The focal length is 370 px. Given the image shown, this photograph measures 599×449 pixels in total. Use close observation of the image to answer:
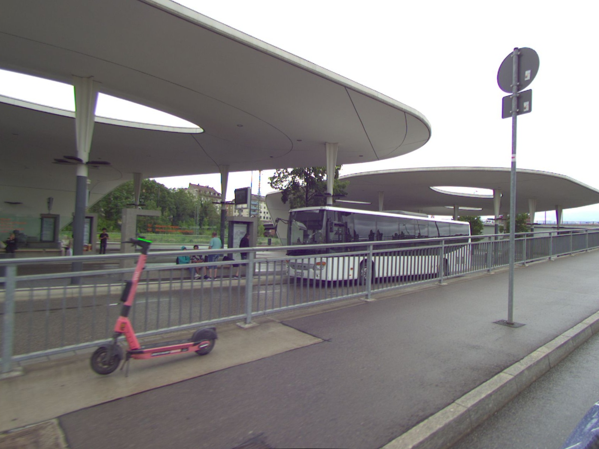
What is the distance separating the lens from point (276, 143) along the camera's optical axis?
67.3ft

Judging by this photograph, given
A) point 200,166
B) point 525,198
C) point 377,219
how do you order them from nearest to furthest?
1. point 377,219
2. point 200,166
3. point 525,198

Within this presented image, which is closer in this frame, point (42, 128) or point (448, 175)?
point (42, 128)

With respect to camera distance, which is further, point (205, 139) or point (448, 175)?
point (448, 175)

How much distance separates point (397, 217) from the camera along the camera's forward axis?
55.7ft

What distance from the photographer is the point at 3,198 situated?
3596 cm

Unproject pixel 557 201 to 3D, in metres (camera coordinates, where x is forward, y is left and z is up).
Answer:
(44.23, -31.25, 2.62)

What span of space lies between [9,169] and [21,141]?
1469cm

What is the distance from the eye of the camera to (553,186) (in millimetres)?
33751

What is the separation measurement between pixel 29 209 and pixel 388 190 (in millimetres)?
35993

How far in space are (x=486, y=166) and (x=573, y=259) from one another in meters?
18.0

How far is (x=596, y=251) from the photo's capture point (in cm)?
1532

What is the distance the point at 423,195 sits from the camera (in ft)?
143

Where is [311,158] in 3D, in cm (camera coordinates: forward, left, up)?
(2420, -82, 415)

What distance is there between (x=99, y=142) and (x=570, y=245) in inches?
959

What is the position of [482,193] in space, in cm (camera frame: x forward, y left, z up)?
(4651, -2326, 380)

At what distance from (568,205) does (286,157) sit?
4406 cm

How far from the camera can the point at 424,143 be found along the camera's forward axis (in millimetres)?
21730

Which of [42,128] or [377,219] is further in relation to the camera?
[42,128]

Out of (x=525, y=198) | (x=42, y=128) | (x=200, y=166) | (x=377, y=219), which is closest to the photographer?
(x=377, y=219)

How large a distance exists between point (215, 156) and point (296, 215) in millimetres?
11583

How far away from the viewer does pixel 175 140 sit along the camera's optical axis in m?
22.4

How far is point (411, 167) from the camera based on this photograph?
30.7 meters
